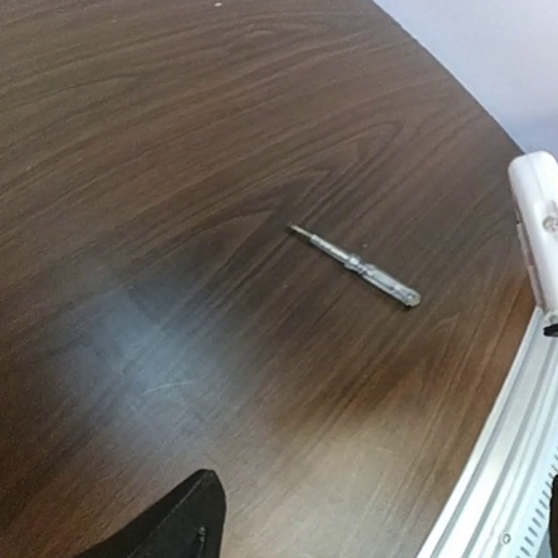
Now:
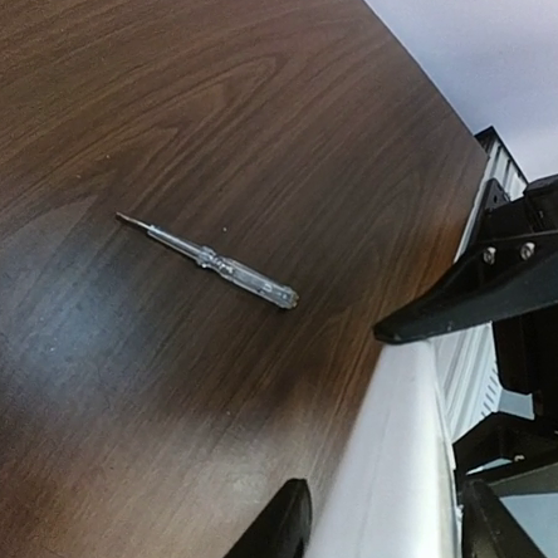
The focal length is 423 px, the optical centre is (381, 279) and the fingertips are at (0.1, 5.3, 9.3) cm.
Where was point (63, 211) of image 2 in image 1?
[248, 218]
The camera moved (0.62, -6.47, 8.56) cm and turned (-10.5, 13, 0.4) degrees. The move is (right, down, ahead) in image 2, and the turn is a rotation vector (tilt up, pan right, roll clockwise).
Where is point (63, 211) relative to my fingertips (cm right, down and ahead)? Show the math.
In image 1: (248, 218)
Lens distortion: too large to triangulate
Depth ≈ 19.3 cm
Right of the camera ≈ -18.2 cm
Down from the camera ≈ -3.9 cm
From the fingertips = (right, down, depth) - fingertips = (-18.2, -3.9, 19.3) - (0.1, 5.3, 9.3) = (-18.3, -9.2, 10.0) cm
Would closing now pinch that exact spot? no
